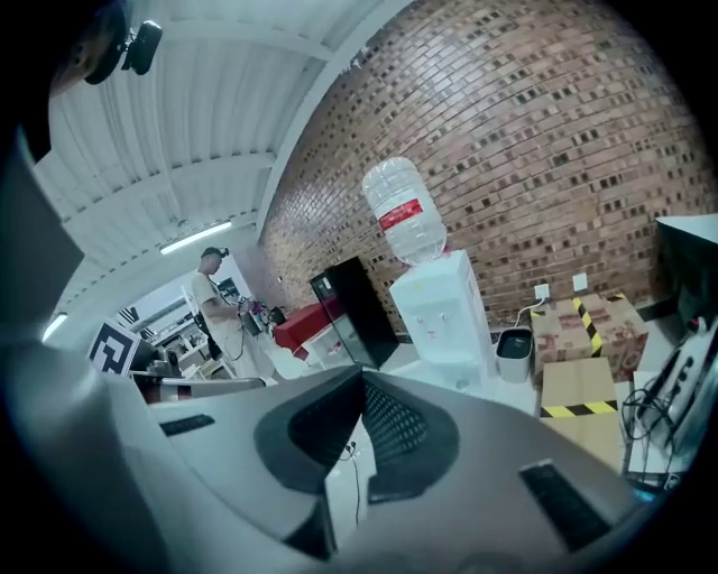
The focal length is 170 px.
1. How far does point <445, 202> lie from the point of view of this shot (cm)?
89.0 centimetres
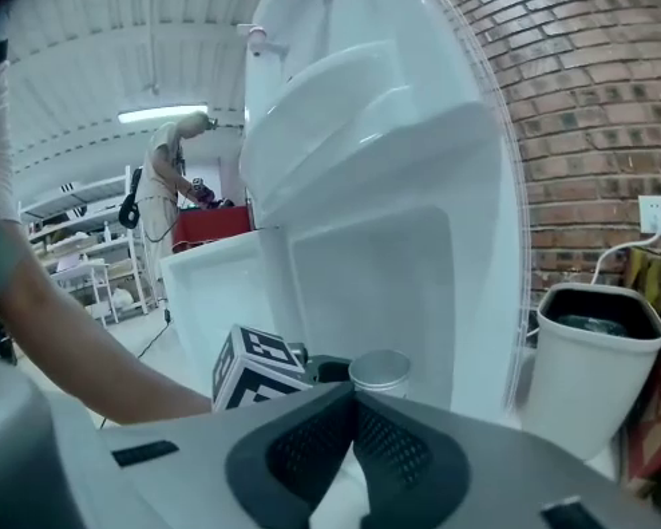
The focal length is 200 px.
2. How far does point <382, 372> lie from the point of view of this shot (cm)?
21.5 centimetres
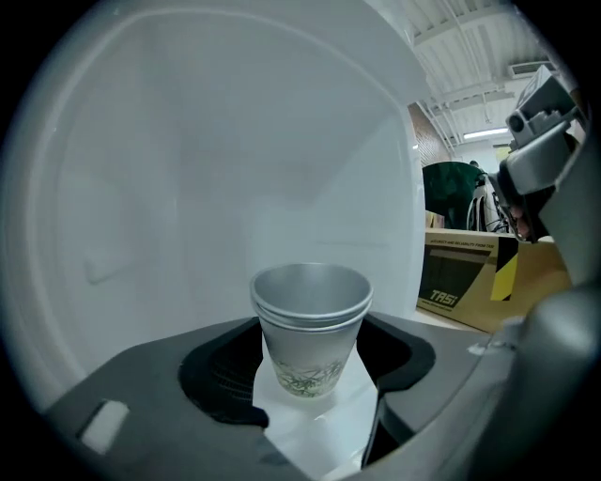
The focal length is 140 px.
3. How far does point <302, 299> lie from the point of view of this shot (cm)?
9.9 centimetres
